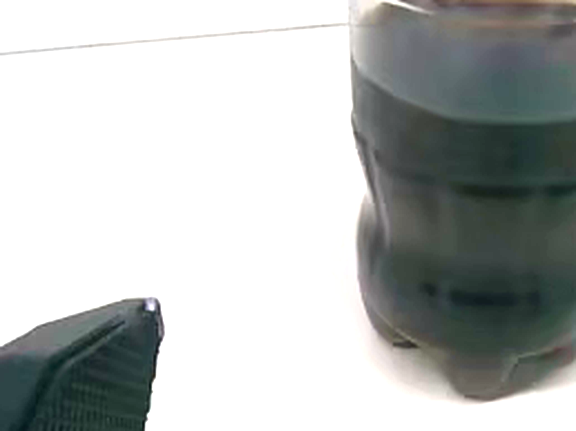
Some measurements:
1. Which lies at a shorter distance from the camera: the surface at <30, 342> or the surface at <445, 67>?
the surface at <30, 342>
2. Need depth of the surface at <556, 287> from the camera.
0.185 meters
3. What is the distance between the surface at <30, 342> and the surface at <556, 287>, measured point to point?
0.129 meters
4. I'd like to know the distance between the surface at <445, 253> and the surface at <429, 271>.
0.007 meters
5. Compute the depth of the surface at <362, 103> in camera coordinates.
0.179 meters
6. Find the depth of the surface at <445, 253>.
0.182 meters
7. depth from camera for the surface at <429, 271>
0.186 meters
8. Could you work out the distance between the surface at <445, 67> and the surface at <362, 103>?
0.025 meters
